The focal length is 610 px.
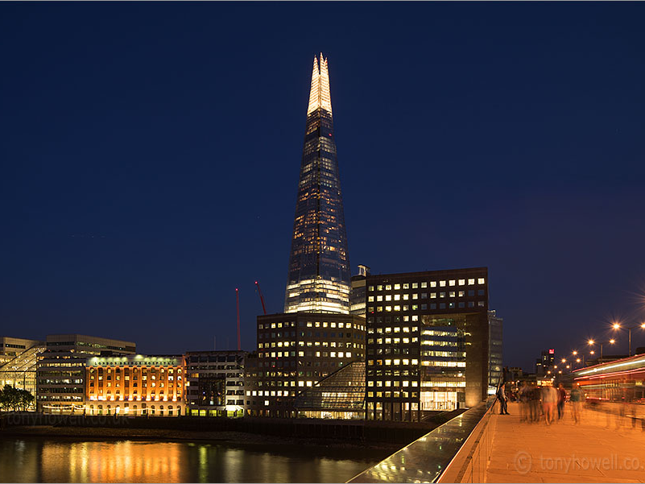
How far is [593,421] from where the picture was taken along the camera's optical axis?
29587mm

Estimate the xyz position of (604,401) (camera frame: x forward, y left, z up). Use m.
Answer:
(44.78, -20.80, -11.75)

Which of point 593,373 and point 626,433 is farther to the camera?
point 593,373

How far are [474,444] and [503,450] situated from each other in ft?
18.9

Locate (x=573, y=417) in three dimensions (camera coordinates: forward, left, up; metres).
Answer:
(32.17, -13.32, -9.30)

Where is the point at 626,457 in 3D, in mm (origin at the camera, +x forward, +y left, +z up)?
(15836, -7944, -5626)

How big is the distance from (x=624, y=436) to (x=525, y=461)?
33.0ft

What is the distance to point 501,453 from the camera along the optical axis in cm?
1568

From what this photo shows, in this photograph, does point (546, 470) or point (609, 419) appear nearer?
point (546, 470)

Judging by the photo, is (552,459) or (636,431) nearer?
(552,459)

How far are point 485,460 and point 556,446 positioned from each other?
6.84 m

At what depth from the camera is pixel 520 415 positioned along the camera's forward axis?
3030 cm

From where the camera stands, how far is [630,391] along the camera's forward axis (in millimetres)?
36993

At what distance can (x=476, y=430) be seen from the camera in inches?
561

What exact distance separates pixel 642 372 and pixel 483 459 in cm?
2981

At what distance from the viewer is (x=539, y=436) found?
20444 millimetres

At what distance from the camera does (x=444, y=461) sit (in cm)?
845

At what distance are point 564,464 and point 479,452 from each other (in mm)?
4693

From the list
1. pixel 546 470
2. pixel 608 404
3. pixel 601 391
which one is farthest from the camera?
pixel 601 391

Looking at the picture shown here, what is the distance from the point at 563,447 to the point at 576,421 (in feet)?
40.8

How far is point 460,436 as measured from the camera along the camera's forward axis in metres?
11.8

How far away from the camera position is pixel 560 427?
25186 mm

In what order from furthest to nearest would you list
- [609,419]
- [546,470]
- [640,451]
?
[609,419] → [640,451] → [546,470]
